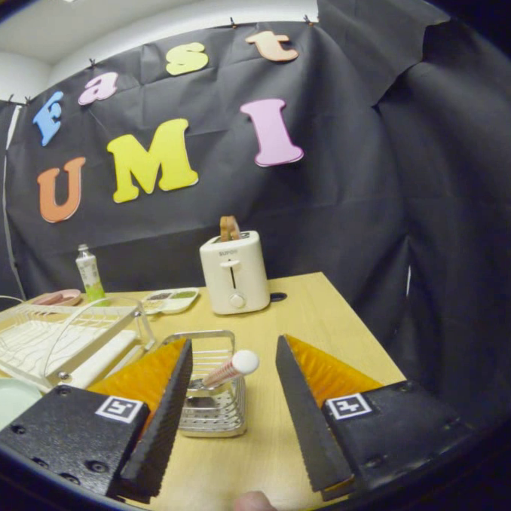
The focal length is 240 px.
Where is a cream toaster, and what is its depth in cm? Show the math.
Pixel: (233, 264)
Endpoints: (204, 279), (265, 268)
Size in the image = √((265 - 204)² + (279 - 268)²) = 62 px
Real size ≈ 11.8 cm
Distance from the camera = focal length · real size / size in the image = 240 · 11.8 / 62 = 45.7 cm
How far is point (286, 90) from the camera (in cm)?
67.9
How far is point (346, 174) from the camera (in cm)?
70.6
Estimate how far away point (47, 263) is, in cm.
87.0
